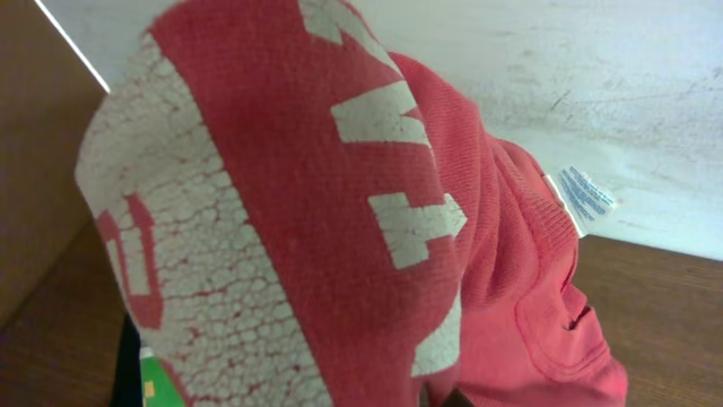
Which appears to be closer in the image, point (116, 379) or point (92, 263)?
point (116, 379)

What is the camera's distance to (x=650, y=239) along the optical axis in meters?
0.329

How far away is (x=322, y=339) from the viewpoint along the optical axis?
62 millimetres

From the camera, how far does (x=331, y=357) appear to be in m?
0.062

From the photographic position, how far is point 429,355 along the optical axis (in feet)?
0.223

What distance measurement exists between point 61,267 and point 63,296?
35 millimetres

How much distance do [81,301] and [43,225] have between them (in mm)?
84

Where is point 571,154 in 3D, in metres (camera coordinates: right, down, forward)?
(0.159, -0.038, 0.278)

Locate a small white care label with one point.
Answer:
(582,191)

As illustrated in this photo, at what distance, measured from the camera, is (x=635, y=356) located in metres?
0.285

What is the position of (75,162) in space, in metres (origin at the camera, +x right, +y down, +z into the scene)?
(-0.289, -0.042, 0.365)

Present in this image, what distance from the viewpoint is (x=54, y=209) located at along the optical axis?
354mm

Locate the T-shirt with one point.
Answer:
(339, 226)

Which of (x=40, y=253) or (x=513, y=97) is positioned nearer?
(x=513, y=97)

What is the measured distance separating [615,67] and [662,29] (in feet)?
0.089

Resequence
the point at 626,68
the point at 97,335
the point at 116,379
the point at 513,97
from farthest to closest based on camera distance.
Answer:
the point at 97,335
the point at 116,379
the point at 513,97
the point at 626,68

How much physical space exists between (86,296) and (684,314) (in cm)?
52.4

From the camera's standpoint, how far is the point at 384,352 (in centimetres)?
6.4

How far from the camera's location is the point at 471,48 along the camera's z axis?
23.3 centimetres
